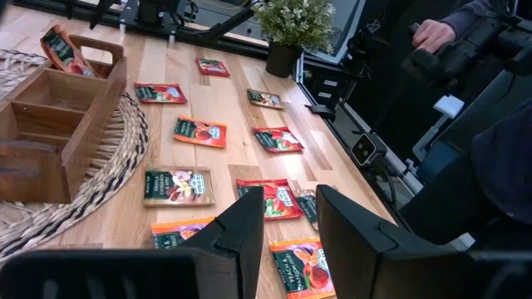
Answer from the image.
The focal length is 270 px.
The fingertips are 17cm off the table.
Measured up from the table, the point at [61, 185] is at 3cm.
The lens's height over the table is 24cm.
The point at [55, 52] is 7cm above the table.
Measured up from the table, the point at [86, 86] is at 4cm.
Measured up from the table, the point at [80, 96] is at 3cm.
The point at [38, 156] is 6cm above the table.
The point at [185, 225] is 0cm above the table.
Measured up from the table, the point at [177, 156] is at 0cm.
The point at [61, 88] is 4cm above the table.
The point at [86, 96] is 3cm above the table.
